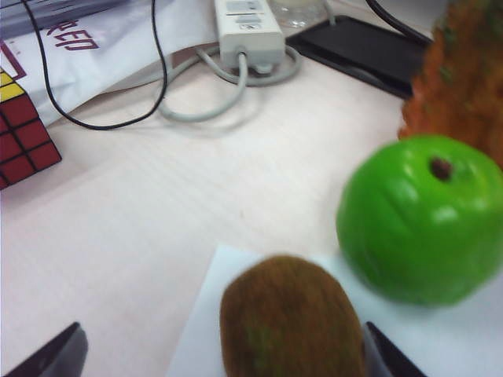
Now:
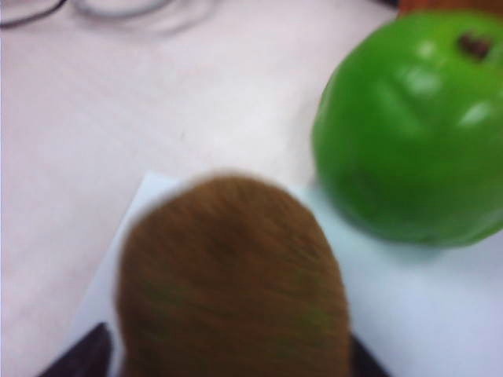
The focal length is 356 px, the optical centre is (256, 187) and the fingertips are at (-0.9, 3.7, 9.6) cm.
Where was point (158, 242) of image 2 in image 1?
[247, 302]
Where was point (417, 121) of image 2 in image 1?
[403, 220]
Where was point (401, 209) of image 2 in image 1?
[397, 279]
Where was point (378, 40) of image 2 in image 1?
[378, 161]
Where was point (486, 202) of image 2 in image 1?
[454, 275]
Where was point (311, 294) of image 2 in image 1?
[344, 335]
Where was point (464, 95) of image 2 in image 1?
[434, 202]
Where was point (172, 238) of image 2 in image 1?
[255, 299]
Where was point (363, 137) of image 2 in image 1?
[368, 229]
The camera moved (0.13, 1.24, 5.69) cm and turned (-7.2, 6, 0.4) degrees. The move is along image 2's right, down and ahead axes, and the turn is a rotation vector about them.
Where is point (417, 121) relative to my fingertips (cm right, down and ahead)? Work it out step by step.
In image 1: (403, 220)
Lens distortion: small
Corrected for the turn = (403, 220) rotated by (7.2, -6, -0.4) degrees = (361, 174)
Parallax in x = 361 − 417 = -56 px
Pixels from centre = 361 − 256 = 105 px
Depth = (focal length × move right − pixels from centre × move ahead) / parallax = (356 × 0.13 − 105 × 5.69) / (-56) = (46.28 − 597.45) / (-56) = -551.17 / (-56) = 9.8 cm
Right of the camera = (x − centre x) × depth / focal length = (417 − 256) × 9.8 / 356 = 4.4 cm
Down from the camera = (y − centre y) × depth / focal length = (121 − 187) × 9.8 / 356 = -1.8 cm
Offset = (right, down, depth) − fingertips = (4.4, -1.8, 9.8) − (-0.9, 3.7, 9.6) = (5.3, -5.5, 0.2) cm
Between the fingers? no
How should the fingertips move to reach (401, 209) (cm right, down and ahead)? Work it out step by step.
In image 1: (397, 279)
Lens distortion: small
Corrected for the turn = (397, 279) rotated by (7.2, -6, -0.4) degrees = (353, 229)
Parallax in x = 353 − 401 = -48 px
Pixels from centre = 353 − 256 = 97 px
Depth = (focal length × move right − pixels from centre × move ahead) / parallax = (356 × 0.13 − 97 × 5.69) / (-48) = (46.28 − 551.93) / (-48) = -505.65 / (-48) = 10.5 cm
Right of the camera = (x − centre x) × depth / focal length = (401 − 256) × 10.5 / 356 = 4.3 cm
Down from the camera = (y − centre y) × depth / focal length = (209 − 187) × 10.5 / 356 = 0.6 cm
Offset = (right, down, depth) − fingertips = (4.3, 0.6, 10.5) − (-0.9, 3.7, 9.6) = (5.2, -3.1, 0.9) cm
Between the fingers? no
